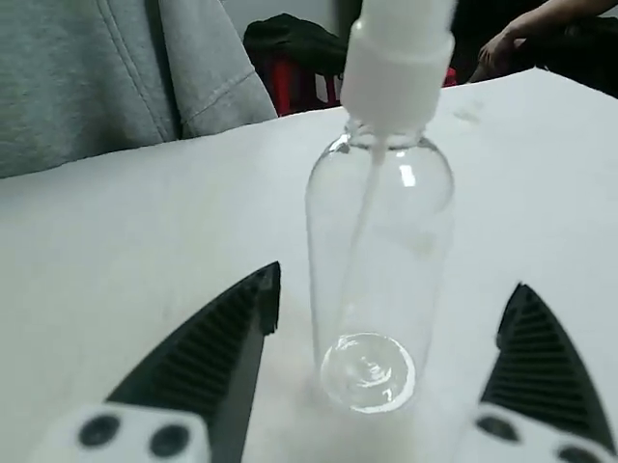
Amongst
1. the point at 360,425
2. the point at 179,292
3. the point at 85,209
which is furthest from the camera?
the point at 85,209

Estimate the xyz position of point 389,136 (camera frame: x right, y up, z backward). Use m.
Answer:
(0.017, 0.023, -0.103)

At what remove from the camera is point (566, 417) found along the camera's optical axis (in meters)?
0.078

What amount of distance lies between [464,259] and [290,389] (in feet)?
0.407

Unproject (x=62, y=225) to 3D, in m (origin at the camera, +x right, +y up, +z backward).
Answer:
(-0.167, 0.004, -0.286)

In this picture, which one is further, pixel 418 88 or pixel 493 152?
pixel 493 152

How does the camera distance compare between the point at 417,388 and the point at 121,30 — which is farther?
the point at 121,30

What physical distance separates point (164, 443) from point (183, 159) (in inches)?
12.43

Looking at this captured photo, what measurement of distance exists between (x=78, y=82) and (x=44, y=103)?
2.8 centimetres

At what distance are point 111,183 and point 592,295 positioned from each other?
1.055 ft

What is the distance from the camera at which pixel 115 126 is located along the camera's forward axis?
13.58 inches

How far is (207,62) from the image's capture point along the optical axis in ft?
1.147

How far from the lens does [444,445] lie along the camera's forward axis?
15.7cm

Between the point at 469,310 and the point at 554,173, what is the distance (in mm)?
171

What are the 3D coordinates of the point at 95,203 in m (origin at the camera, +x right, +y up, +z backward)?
(-0.157, 0.020, -0.309)

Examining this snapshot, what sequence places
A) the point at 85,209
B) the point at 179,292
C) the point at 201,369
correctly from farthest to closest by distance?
the point at 85,209 > the point at 179,292 > the point at 201,369

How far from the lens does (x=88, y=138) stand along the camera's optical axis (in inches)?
13.45

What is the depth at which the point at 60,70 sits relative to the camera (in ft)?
0.997

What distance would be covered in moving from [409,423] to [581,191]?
8.78 inches

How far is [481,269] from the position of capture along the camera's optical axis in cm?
23.6

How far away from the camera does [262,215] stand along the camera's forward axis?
0.952 ft

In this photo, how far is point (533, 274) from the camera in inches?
9.08
